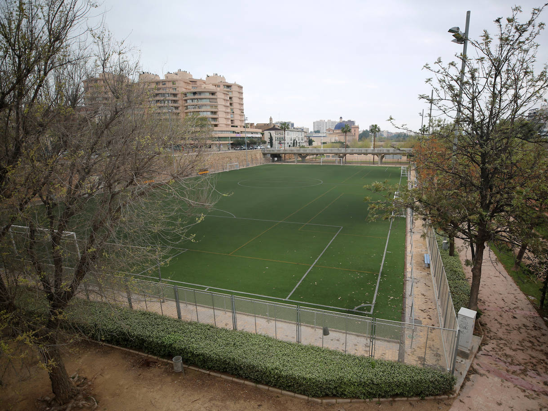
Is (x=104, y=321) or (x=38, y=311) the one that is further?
(x=104, y=321)

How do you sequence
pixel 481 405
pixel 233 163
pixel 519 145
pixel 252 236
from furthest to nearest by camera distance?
pixel 233 163, pixel 252 236, pixel 519 145, pixel 481 405

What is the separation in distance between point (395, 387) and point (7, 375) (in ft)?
41.8

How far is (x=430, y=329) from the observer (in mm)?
11034

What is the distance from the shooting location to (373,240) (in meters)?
25.0

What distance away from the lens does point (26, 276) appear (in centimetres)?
825

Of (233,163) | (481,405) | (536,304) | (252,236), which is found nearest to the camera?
(481,405)

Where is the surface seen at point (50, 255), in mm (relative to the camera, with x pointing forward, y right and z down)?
(9153, -6364, 1440)

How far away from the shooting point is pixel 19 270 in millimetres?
8326

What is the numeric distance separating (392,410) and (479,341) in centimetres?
533

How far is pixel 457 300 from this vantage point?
14.2m

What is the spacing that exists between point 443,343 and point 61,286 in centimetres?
1211

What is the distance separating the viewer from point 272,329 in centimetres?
1295

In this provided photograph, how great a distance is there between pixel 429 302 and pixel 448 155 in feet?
22.6

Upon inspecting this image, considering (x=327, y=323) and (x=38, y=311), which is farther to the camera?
(x=327, y=323)

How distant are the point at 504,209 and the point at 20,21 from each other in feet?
51.0

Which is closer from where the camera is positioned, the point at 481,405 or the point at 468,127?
the point at 481,405

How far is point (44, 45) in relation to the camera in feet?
25.6

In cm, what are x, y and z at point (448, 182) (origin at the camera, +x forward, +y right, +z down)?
(1324, 725, -94)

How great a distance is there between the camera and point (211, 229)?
1108 inches

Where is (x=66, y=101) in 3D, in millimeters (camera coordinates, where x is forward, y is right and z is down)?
(9283, -6003, -3015)

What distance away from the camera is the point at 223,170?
70.7m

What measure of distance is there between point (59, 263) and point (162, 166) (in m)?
4.82
